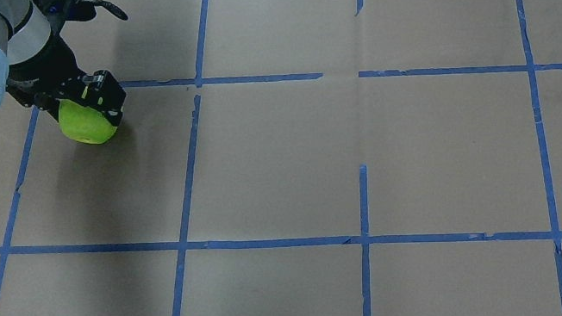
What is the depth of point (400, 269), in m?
0.768
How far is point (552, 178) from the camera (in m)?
0.806
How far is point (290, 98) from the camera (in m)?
0.872
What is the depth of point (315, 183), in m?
0.822
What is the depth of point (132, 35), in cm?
93.6
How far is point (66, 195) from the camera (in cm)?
83.0
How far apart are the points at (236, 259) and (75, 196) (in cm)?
24.7
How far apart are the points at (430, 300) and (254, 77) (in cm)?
39.7
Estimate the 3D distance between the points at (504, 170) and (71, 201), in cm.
59.3
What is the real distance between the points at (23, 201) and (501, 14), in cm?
73.4
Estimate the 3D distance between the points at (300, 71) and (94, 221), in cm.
34.9
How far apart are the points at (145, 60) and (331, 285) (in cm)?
43.3
